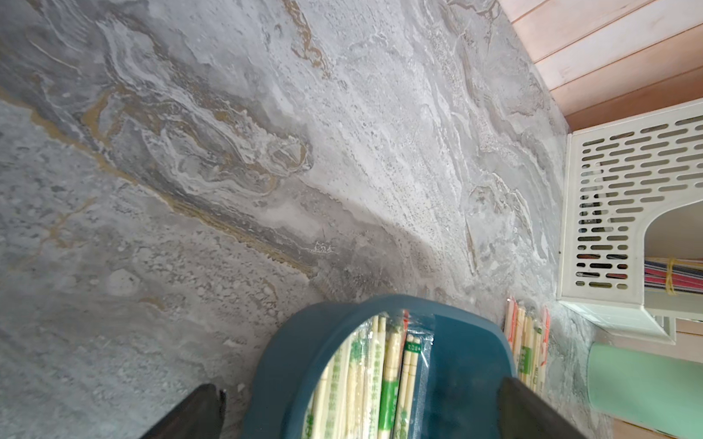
<question>Seen from the camera, which is farther off, pixel column 237, row 94 or pixel column 390, row 68?</question>
<answer>Pixel column 390, row 68</answer>
<question>At what distance from the camera does pixel column 439, row 406 appear, in cm? No need to be exact.</question>
<answer>Approx. 20 cm</answer>
<question>Find the difference in distance from the camera, pixel column 695, row 73 versus pixel column 140, row 169. In cm, please. No need to be exact.</question>
<answer>Approx. 26 cm</answer>
